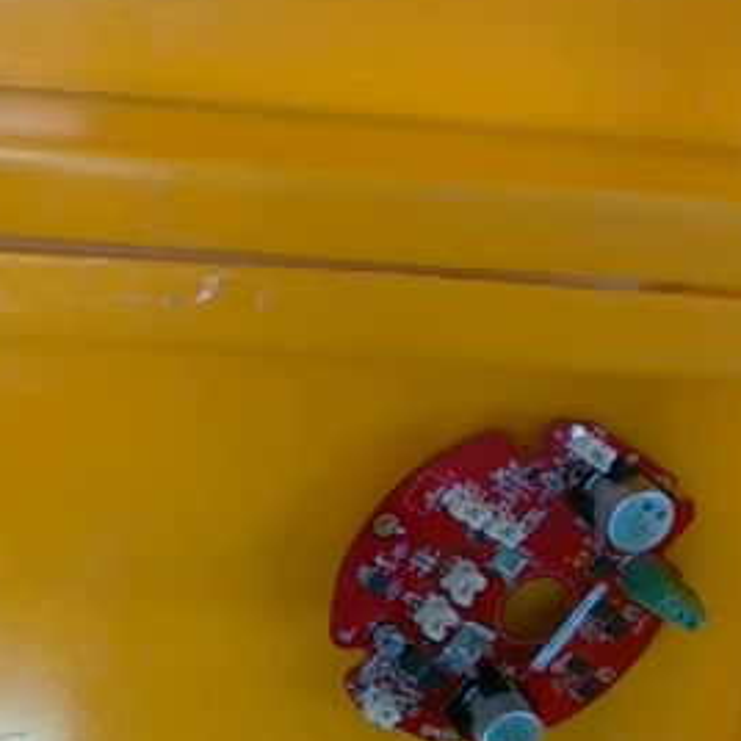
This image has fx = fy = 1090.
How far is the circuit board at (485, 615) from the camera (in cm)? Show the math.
True size ≈ 9.1 cm
Edges: (408, 732), (607, 433)
Size in the image = √((607 - 408)² + (732 - 433)²) = 359 px
Distance = focal length × true size / size in the image = 1090 × 9.1 / 359 = 27.6 cm
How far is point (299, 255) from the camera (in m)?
0.18
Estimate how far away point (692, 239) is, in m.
0.18
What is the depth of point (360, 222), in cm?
18.0
